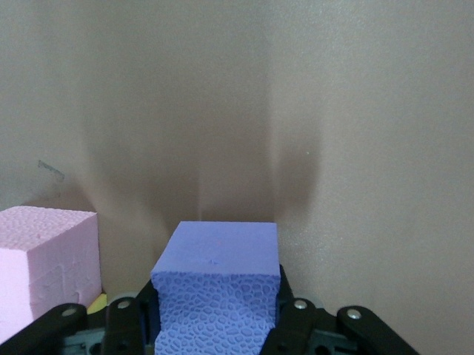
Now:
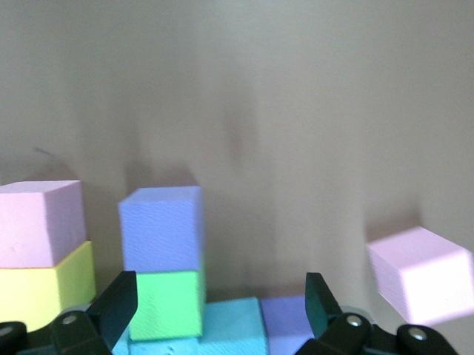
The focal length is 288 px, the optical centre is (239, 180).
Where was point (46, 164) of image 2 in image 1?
[52, 185]
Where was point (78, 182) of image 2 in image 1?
[93, 216]
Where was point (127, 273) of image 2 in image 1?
on the gripper
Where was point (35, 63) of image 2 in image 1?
[44, 38]
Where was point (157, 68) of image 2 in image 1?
[220, 55]
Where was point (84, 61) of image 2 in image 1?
[111, 39]
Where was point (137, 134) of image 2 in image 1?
[180, 155]
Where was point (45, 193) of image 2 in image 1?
[29, 251]
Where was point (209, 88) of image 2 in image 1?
[300, 93]
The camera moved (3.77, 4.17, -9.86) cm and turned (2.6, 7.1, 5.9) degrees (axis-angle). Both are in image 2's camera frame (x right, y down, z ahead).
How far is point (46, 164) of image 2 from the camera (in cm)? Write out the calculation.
Same point in image 1: (52, 185)
Lens distortion: small
With the camera's turn undone = (52, 185) rotated by (-2.6, -7.1, -5.9) degrees = (-2, 222)
Parallax in y = 222 - 164 = 58 px
Pixels from centre = 222 - 180 = 42 px
Depth = (focal length * move down - pixels from centre * move ahead) / parallax = (288 * 4.17 - 42 * (-9.86)) / 58 = (1200.96 - (-414.12)) / 58 = 1615.08 / 58 = 27.8 cm
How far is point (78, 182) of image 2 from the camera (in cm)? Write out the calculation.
Same point in image 1: (93, 216)
Lens distortion: small
With the camera's turn undone = (93, 216) rotated by (-2.6, -7.1, -5.9) degrees = (49, 251)
Parallax in y = 251 - 182 = 69 px
Pixels from centre = 251 - 180 = 71 px
Depth = (focal length * move down - pixels from centre * move ahead) / parallax = (288 * 4.17 - 71 * (-9.86)) / 69 = (1200.96 - (-700.06)) / 69 = 1901.02 / 69 = 27.6 cm
